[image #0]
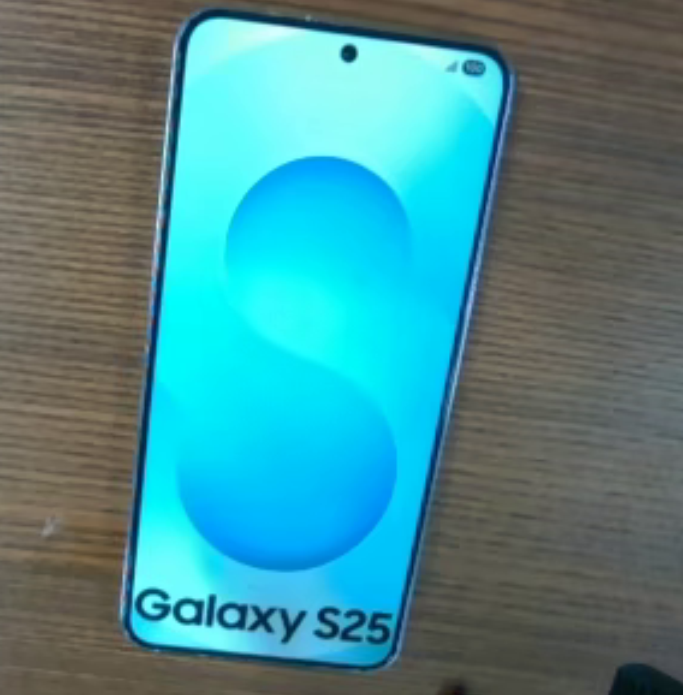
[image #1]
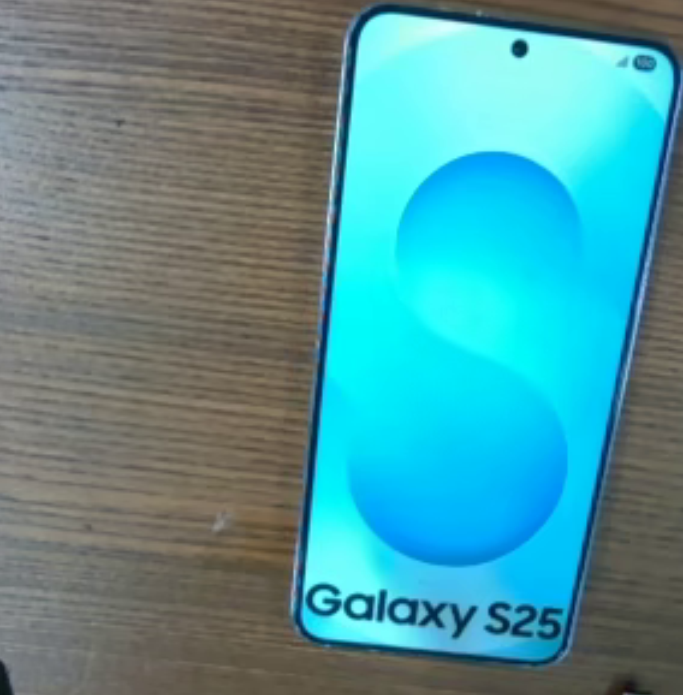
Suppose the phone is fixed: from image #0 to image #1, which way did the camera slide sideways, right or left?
Left.
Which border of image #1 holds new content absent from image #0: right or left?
Left.
